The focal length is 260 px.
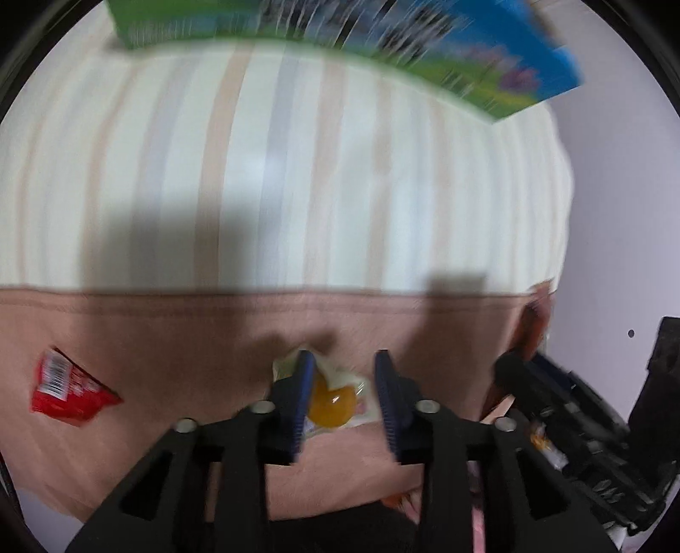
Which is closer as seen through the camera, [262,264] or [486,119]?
[262,264]

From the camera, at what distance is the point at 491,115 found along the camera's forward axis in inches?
6.36

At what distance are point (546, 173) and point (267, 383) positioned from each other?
0.385 m

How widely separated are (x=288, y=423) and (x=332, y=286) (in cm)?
9.5

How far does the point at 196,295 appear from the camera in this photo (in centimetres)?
13.1

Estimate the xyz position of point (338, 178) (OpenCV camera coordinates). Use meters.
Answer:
(-0.001, -0.065, 0.146)

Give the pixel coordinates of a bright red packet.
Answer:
[68, 389]

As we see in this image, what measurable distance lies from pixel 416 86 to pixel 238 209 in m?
0.161

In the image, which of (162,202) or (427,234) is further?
(427,234)

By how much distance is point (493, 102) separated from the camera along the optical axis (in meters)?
0.141

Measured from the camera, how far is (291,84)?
123 mm

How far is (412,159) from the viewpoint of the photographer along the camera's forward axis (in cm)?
16.0

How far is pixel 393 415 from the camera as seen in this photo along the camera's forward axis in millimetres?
80

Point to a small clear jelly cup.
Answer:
(332, 404)

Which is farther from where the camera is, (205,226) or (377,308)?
(377,308)

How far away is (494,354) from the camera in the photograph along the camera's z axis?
23.6 cm

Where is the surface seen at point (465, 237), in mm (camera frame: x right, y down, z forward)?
(100, -41, 192)

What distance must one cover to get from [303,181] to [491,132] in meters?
0.202

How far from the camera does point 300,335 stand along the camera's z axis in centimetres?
15.8
